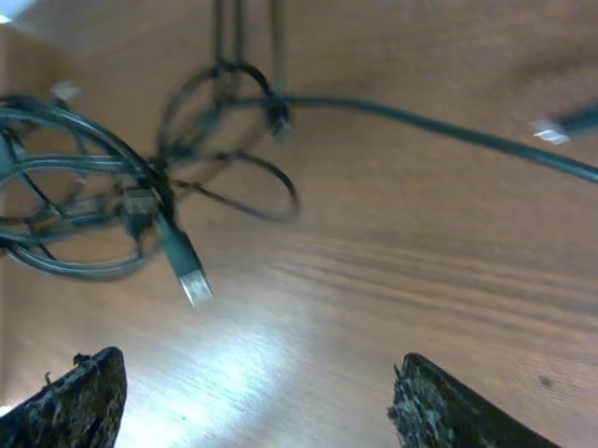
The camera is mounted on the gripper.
Find the distance between point [450, 34] and the camera. Roughly is fine.
269 millimetres.
Give an estimate of the distance between point [121, 136] and point [59, 255]. Roughly is fine.
261 millimetres.
How far away does point [396, 370] sit from the point where this was shot? Roughly is fine.
291 millimetres.
In terms of depth, which comes first from the camera: point [31, 356] or point [226, 418]?
Point [226, 418].
